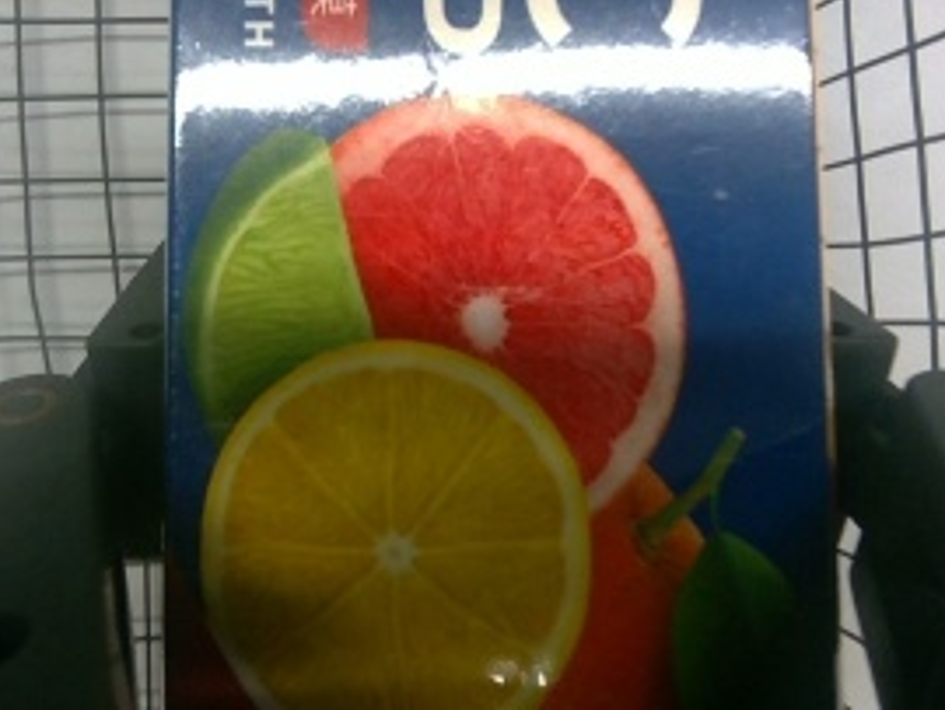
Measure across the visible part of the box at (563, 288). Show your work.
Real size ≈ 5.0 cm
Opposite edges: (173, 288), (820, 288)
Apparent size = 820 − 173 = 647 px
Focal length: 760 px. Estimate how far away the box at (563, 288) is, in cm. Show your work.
Distance = focal length × real size / apparent size = 760 × 5.0 / 647 = 5.9 cm
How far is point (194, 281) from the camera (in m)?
0.055
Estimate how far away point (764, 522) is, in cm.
6.0
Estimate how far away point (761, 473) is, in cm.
5.9
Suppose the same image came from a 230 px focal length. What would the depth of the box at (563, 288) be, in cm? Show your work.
Distance = focal length × real size / apparent size = 230 × 5.0 / 647 = 1.8 cm
